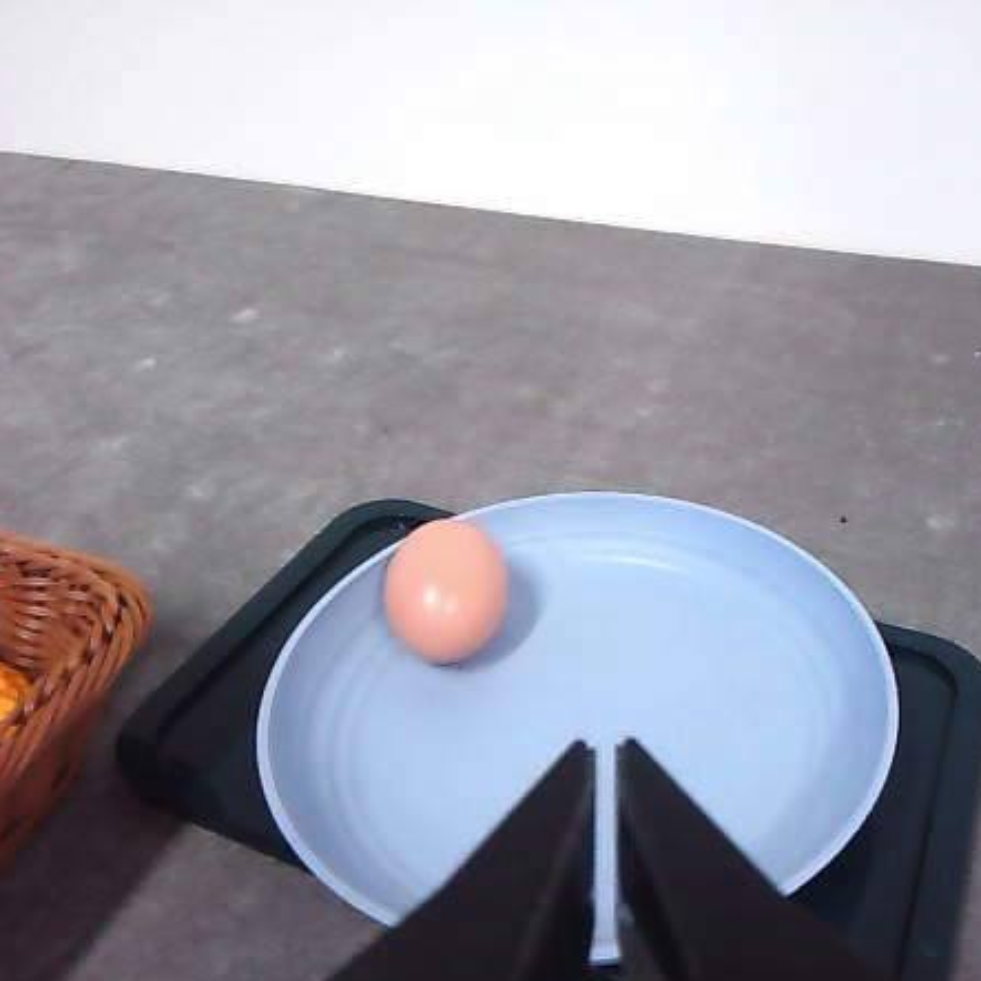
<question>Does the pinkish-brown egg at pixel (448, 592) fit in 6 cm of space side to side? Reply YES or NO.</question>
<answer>YES</answer>
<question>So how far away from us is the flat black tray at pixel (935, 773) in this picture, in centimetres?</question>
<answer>31.9 cm</answer>
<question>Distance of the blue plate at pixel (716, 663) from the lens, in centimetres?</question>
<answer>35.0 cm</answer>
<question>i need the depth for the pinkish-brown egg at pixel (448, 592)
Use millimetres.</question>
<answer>337 mm</answer>
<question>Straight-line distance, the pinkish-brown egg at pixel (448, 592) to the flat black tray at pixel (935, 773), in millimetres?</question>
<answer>168 mm</answer>
